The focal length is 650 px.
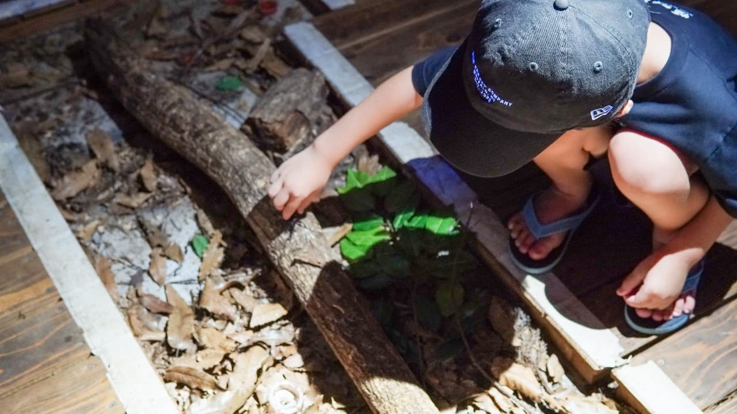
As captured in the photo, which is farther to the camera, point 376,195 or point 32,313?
point 376,195

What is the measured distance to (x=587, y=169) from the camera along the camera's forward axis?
214 cm

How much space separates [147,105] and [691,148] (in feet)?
6.61

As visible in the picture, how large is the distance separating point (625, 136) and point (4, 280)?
1.96m

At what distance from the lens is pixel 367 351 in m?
1.93

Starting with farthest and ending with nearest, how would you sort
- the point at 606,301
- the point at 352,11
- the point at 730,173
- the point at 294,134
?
the point at 352,11, the point at 294,134, the point at 606,301, the point at 730,173

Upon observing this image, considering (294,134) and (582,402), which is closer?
(582,402)

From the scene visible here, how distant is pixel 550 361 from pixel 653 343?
1.06 ft

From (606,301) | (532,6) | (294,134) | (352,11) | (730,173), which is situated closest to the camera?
(532,6)

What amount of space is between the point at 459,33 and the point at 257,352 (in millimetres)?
1765

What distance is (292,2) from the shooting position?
3420 mm

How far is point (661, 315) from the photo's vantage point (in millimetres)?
2025

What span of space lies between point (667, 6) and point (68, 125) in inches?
94.7

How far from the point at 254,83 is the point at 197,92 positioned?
0.85ft

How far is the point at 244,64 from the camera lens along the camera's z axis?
10.1ft

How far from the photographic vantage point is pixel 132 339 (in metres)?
1.97

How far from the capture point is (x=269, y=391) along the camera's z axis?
205 cm

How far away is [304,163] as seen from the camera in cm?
202

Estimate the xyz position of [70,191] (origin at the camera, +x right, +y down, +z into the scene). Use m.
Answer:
(-1.20, -0.06, 2.60)

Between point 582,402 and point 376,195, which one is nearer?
point 582,402

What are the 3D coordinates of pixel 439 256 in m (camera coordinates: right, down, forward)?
(0.25, 0.17, 2.27)

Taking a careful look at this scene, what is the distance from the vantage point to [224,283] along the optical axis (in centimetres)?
236

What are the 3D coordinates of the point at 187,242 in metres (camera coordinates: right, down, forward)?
(-0.70, 0.14, 2.49)
